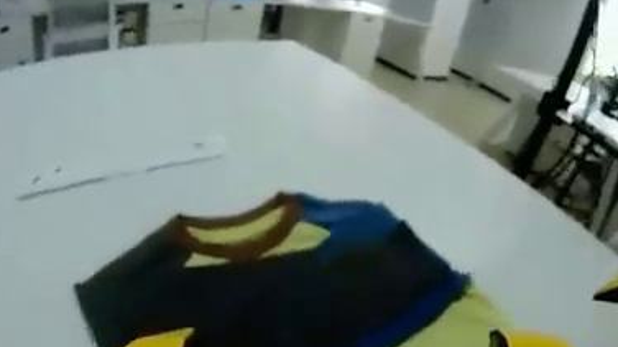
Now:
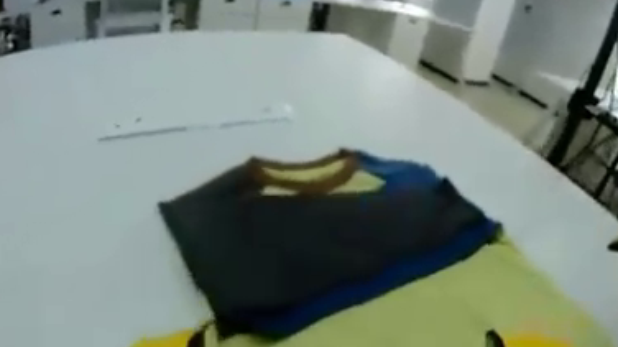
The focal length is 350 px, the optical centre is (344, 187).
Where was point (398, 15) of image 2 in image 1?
[353, 14]
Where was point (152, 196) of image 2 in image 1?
[69, 272]
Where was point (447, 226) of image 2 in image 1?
[405, 286]
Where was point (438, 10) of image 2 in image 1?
[394, 7]
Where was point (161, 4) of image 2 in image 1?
[109, 15]
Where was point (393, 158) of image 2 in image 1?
[340, 199]
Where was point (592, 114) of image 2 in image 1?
[564, 121]
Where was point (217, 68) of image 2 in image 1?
[149, 93]
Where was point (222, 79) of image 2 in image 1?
[153, 108]
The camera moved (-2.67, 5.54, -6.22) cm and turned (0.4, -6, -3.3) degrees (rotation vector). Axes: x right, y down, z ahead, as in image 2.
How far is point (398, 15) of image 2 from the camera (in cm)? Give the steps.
In image 1: (353, 14)
Lens distortion: too large to triangulate
Depth by eye ≈ 275.9 cm
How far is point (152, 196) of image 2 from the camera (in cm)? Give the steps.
In image 1: (69, 272)
Lens distortion: too large to triangulate
Depth by eye ≈ 31.3 cm
